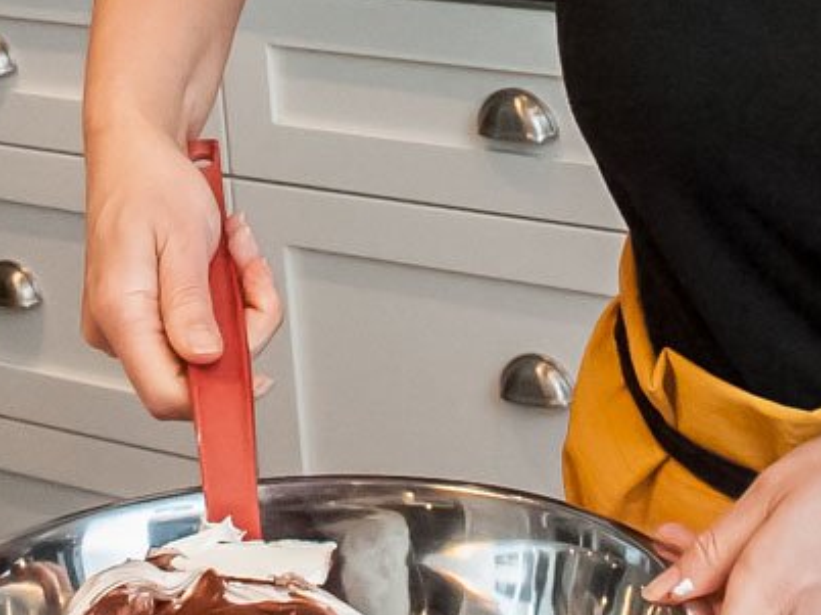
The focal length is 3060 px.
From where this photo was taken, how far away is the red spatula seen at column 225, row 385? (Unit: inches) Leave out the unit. 54.0
